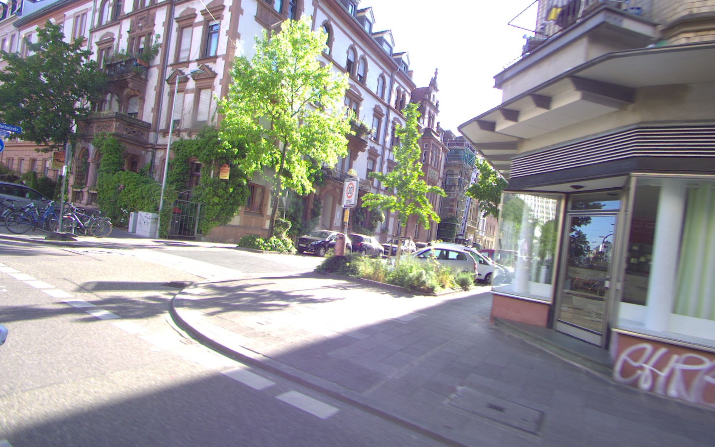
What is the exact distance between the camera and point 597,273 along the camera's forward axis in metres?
11.6

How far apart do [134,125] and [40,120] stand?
21.8ft

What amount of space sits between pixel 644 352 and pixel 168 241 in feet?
54.3

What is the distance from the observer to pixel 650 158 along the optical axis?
16.0ft

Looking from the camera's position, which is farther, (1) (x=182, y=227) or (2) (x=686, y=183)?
(1) (x=182, y=227)

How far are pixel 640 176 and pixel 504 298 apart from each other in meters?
3.33

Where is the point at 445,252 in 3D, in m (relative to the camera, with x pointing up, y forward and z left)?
(-1.15, 15.49, -3.63)

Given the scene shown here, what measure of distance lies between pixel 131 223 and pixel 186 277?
35.8ft

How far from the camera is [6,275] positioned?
6.59 m

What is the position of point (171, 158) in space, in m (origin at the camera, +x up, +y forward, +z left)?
(3.44, 20.83, 10.24)

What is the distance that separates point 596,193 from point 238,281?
768cm

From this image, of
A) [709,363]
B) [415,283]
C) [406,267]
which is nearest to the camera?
[709,363]

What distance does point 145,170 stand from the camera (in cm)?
2148

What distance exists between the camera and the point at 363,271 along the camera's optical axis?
12.1 metres

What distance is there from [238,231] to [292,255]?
3.46 metres

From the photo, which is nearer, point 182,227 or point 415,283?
point 415,283

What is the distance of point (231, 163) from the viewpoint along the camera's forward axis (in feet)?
61.4

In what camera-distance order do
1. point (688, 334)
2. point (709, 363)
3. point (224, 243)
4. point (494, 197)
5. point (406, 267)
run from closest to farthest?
1. point (709, 363)
2. point (688, 334)
3. point (406, 267)
4. point (224, 243)
5. point (494, 197)

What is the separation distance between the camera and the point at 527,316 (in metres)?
7.13

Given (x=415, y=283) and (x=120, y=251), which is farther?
(x=120, y=251)

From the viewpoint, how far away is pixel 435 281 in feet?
37.3

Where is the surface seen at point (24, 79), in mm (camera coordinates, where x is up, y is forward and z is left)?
(7046, 19496, 16987)

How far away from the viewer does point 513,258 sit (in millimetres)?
13094
